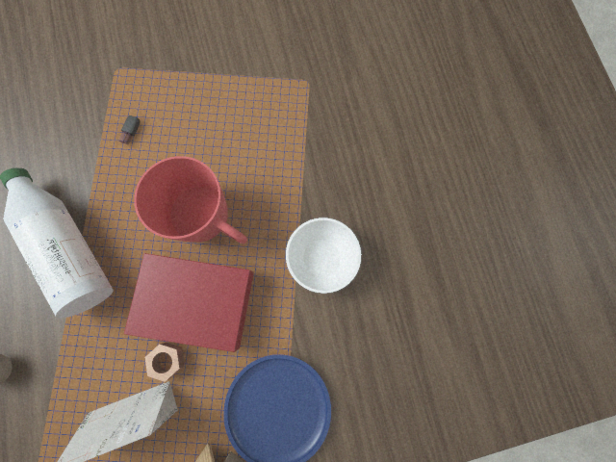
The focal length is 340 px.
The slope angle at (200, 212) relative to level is 0 degrees.
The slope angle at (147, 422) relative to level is 65 degrees.
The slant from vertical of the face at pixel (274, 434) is 90 degrees.
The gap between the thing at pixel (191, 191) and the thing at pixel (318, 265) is 5 cm.
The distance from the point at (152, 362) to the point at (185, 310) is 8 cm.
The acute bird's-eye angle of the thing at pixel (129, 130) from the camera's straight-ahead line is 13 degrees.
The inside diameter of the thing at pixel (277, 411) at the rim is 12 cm.
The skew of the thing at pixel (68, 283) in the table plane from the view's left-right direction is 55 degrees.
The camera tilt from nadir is 11 degrees.
